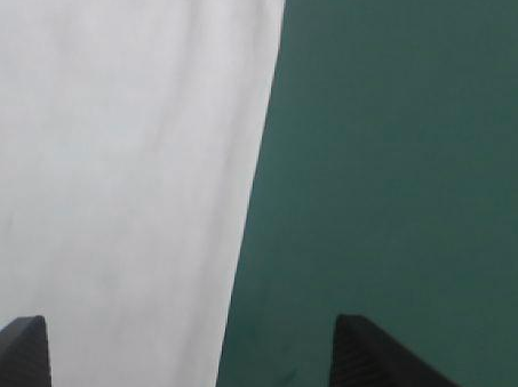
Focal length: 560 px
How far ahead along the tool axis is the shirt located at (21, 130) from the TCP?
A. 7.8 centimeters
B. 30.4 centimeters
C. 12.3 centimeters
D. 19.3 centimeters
C
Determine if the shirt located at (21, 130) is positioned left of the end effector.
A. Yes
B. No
A
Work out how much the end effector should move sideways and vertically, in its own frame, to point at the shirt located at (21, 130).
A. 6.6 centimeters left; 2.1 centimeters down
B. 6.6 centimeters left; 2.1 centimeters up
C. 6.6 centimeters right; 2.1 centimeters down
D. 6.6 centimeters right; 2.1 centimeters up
B
